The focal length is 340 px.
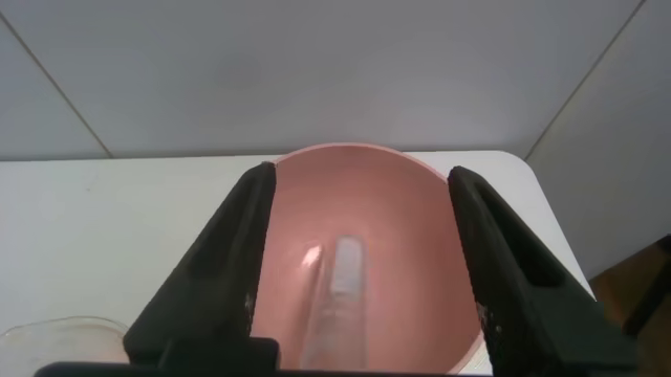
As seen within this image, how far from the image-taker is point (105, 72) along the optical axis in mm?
240

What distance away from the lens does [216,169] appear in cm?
30.0

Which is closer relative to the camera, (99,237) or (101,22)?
(101,22)

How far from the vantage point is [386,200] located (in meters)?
0.237

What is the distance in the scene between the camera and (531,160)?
337 mm

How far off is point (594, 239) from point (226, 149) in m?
0.497

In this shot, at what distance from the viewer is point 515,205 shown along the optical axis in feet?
0.940

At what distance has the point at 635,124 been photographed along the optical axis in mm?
289

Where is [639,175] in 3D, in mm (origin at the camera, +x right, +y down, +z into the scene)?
(326, -18, 359)

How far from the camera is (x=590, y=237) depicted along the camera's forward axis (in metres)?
0.461

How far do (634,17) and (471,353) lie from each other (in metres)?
0.243

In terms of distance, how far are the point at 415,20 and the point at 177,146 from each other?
0.220m

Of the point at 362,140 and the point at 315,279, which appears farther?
the point at 362,140

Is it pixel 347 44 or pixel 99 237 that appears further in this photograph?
pixel 99 237

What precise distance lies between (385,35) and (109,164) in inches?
10.12

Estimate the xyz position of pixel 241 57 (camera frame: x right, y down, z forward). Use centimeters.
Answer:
(-6.3, -9.4, 23.5)

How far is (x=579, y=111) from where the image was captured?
0.285m
